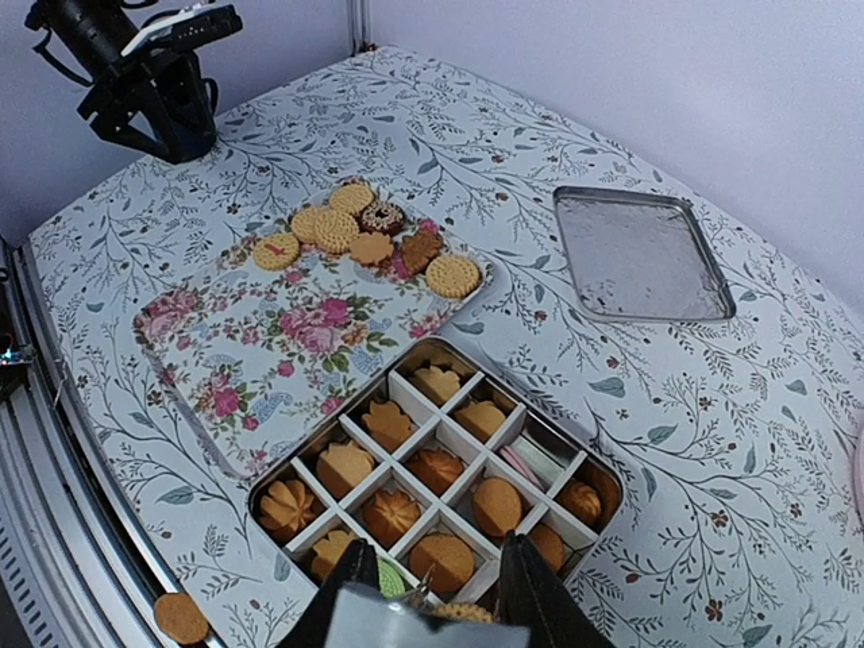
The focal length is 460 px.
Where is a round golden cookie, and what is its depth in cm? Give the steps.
Position in the image: (454, 277)
Edges: (425, 273), (479, 280)
Apparent span = √((479 − 425)² + (280 − 273)²) = 54 px
True span ≈ 4.9 cm
Distance from the camera = focal length × true span / apparent span = 460 × 4.9 / 54 = 41.7 cm
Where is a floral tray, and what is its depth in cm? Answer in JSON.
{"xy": [259, 351], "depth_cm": 37.2}
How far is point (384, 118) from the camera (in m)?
0.596
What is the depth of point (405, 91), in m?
0.646
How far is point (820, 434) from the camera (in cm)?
33.7
